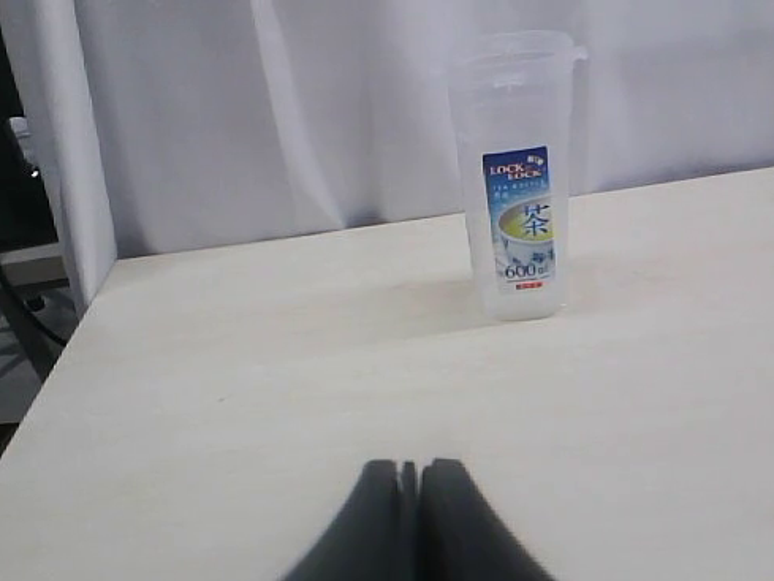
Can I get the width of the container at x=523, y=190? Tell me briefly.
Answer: Probably around 0.067 m.
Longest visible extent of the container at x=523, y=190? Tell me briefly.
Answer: 0.182 m end to end.
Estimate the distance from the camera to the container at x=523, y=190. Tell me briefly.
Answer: Looks like 0.471 m.
